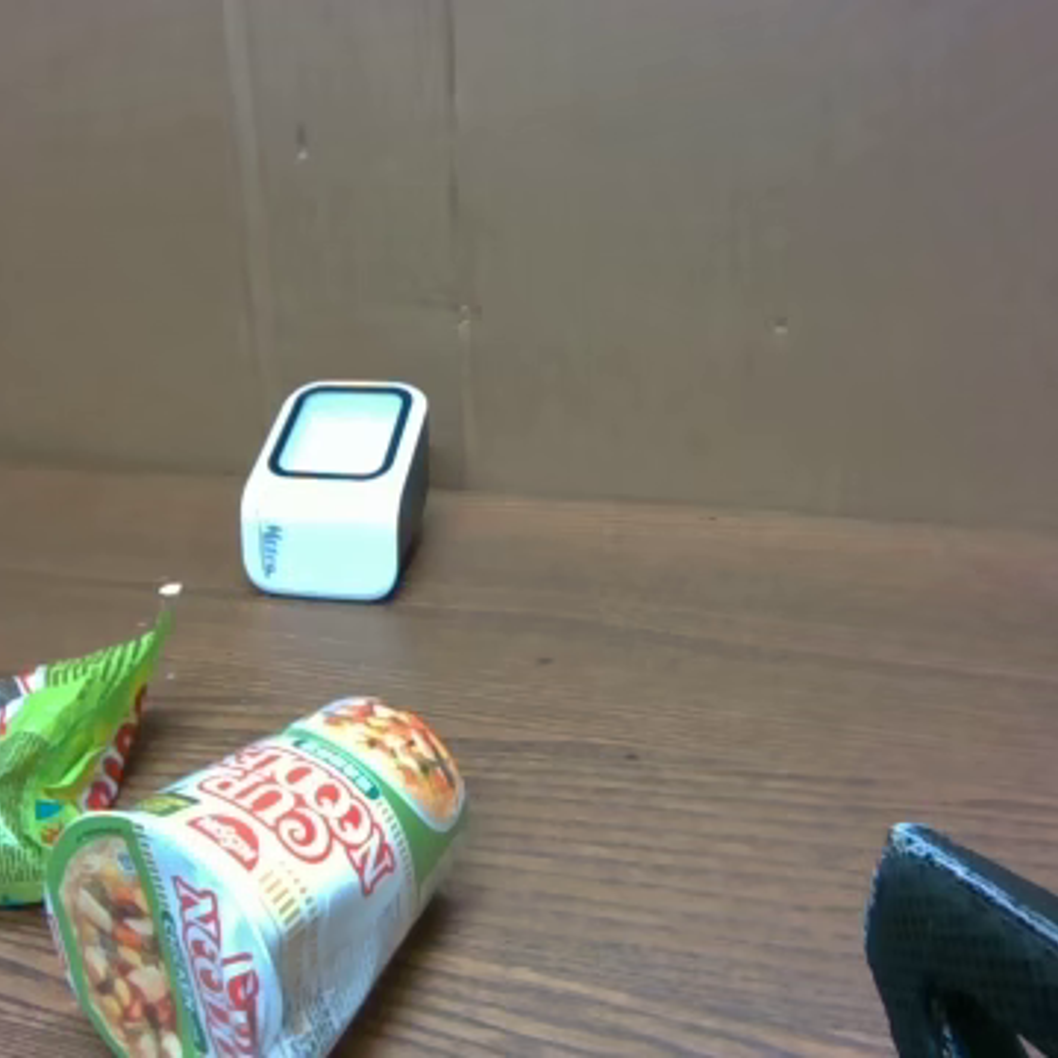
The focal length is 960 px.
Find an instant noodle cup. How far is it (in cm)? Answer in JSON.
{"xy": [239, 894], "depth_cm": 23.0}
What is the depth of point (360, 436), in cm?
54.6
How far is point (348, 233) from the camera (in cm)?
61.9
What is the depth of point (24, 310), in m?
0.723
